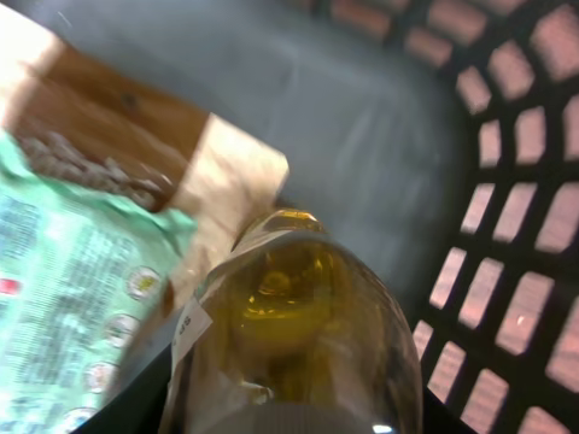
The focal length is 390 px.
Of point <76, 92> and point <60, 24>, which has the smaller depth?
That's point <76, 92>.
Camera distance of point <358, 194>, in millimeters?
About 203 mm from the camera.
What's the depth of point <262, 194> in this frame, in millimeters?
Estimated at 194 mm.
